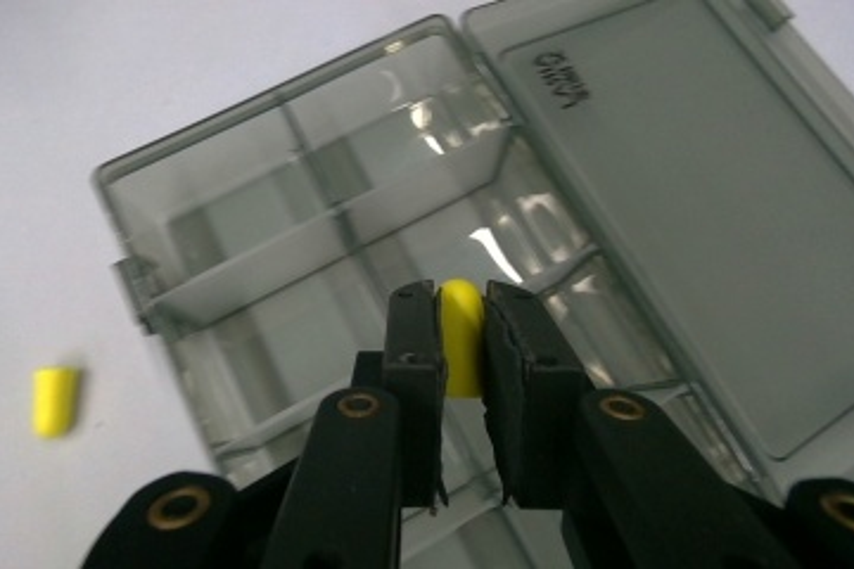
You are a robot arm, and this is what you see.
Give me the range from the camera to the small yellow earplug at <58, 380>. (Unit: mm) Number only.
179
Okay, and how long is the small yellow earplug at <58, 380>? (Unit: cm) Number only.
2.3
